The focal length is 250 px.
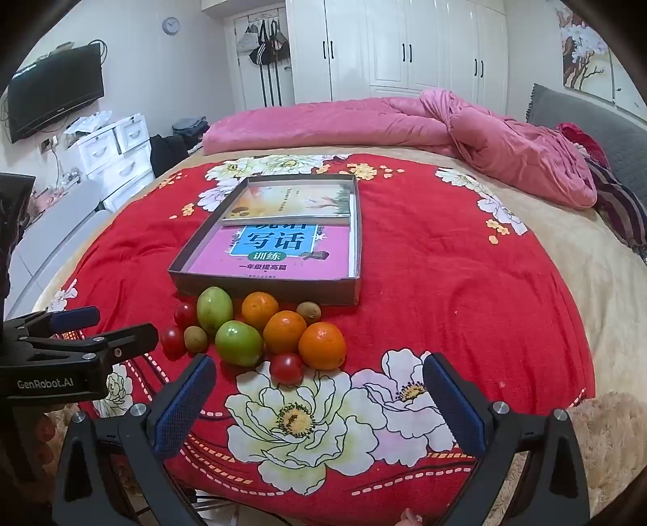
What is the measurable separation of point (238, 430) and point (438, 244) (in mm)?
329

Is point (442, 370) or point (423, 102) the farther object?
point (423, 102)

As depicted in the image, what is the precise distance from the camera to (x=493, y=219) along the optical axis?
1.113ft

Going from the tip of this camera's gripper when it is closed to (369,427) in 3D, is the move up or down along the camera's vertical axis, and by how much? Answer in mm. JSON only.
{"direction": "down", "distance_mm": 74}

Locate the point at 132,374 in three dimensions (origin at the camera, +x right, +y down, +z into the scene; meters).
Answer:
(-0.206, 0.100, 0.200)

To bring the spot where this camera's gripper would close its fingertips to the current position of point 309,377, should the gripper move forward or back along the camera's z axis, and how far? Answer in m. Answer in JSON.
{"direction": "forward", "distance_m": 0.073}

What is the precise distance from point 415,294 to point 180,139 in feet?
6.133

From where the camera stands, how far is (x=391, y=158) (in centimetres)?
54.6

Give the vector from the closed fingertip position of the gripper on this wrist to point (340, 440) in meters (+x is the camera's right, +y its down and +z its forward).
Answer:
(0.014, 0.083, 0.032)

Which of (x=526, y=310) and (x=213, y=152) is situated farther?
(x=213, y=152)

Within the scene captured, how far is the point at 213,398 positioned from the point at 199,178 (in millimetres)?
558

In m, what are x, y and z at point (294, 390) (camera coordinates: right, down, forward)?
(-0.022, 0.091, 0.195)

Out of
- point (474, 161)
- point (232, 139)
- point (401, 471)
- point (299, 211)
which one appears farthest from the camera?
point (232, 139)

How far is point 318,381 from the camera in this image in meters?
0.198

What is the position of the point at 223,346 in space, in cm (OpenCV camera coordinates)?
(-8.1, 5.3, 19.1)

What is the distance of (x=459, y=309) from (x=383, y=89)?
272.1cm

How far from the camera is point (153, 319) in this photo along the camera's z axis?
9.57 inches

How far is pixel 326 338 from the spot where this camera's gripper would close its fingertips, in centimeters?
7.0

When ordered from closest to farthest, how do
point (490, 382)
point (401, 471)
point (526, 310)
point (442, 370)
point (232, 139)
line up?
point (442, 370) → point (401, 471) → point (490, 382) → point (526, 310) → point (232, 139)

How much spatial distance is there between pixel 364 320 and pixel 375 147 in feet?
2.261

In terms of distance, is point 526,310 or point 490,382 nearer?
point 490,382

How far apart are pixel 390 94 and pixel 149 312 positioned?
2816 mm

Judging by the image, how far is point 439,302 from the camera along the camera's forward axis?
0.242 metres

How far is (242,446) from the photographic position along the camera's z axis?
162mm

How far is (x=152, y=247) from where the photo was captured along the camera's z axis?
36.7 cm

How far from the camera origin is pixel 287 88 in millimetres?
2482

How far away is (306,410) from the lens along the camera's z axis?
0.590ft
